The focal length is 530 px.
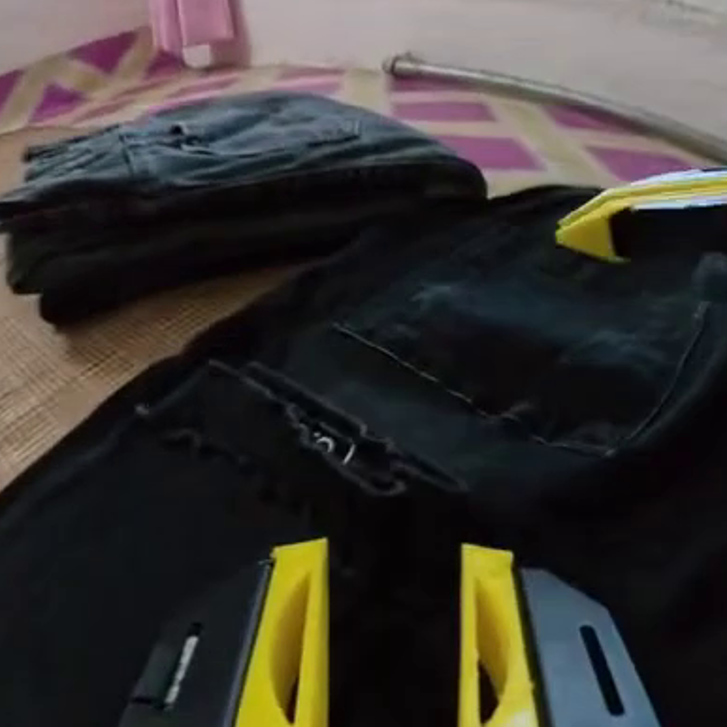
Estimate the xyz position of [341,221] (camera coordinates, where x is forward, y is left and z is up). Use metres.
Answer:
(0.418, 0.017, 0.111)

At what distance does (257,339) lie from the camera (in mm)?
319

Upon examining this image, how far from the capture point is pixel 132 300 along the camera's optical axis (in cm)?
39.9

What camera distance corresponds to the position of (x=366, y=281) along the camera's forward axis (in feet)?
1.20

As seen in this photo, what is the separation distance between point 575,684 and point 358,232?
0.38 meters

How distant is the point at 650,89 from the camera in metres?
0.93

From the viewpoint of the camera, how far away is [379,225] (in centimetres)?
41.9

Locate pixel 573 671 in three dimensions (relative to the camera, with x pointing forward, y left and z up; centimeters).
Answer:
(7.3, -3.6, -5.0)

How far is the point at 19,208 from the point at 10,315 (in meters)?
0.12

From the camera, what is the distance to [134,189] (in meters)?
0.37

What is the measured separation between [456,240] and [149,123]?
296 mm

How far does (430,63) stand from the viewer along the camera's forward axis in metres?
1.24

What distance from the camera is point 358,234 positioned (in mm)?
416

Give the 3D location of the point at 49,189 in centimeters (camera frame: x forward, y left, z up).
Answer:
(35.5, 22.4, 14.1)

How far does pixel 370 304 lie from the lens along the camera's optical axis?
0.34 meters
